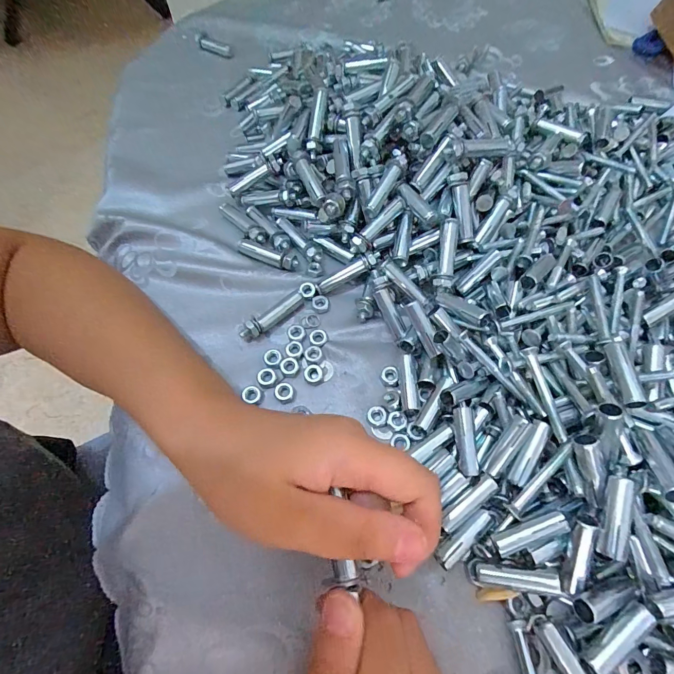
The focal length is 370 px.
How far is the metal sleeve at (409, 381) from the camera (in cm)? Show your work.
Edges: (405, 354), (412, 415)
Real size: about 4.2 cm
Apparent size = sqrt((412 - 405)^2 + (415 - 354)^2) = 61 px
Distance = focal length * real size / apparent size = 370 * 4.2 / 61 = 25.5 cm
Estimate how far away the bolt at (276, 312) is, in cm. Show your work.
Edges: (241, 337), (317, 286)
Real size: about 7.0 cm
Apparent size = sqrt((317 - 241)^2 + (337 - 286)^2) = 92 px
Distance = focal length * real size / apparent size = 370 * 7.0 / 92 = 28.2 cm
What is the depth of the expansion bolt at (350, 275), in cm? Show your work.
Edges: (319, 292), (378, 255)
Real size: about 5.4 cm
Apparent size = sqrt((378 - 319)^2 + (292 - 255)^2) = 70 px
Distance = focal length * real size / apparent size = 370 * 5.4 / 70 = 28.5 cm
